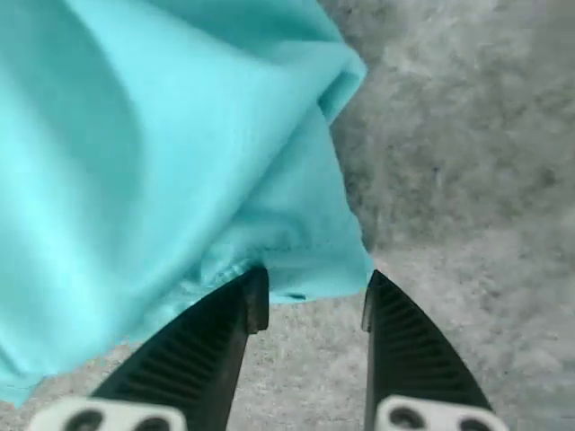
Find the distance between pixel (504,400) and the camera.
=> I'd say 192 mm.
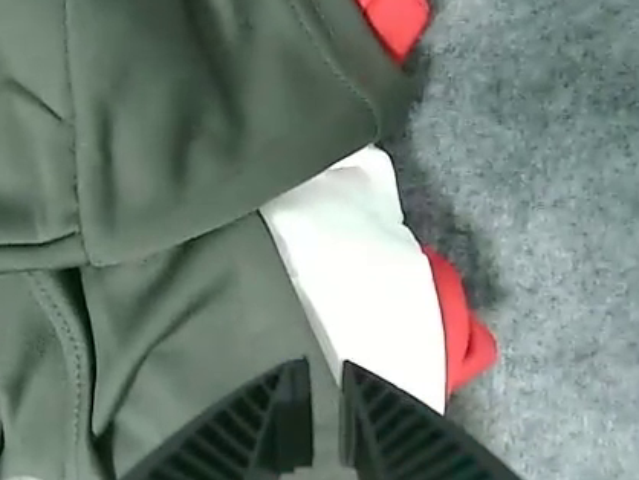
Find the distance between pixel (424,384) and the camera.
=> I'd say 166 mm.
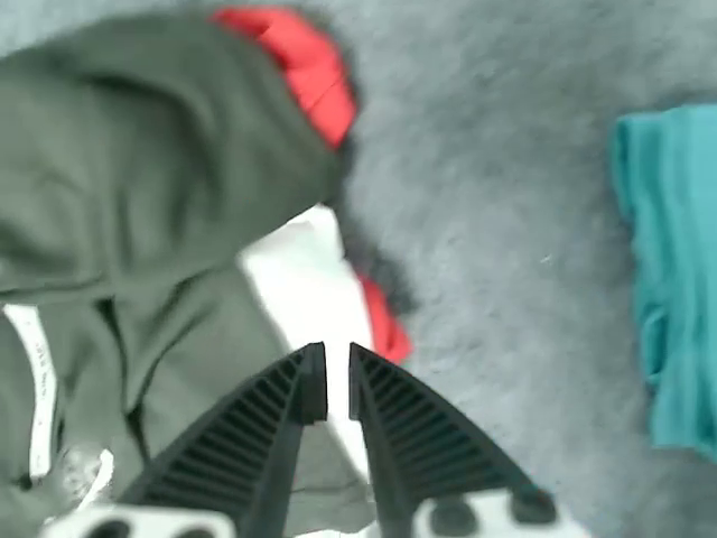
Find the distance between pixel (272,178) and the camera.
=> I'd say 173 mm.
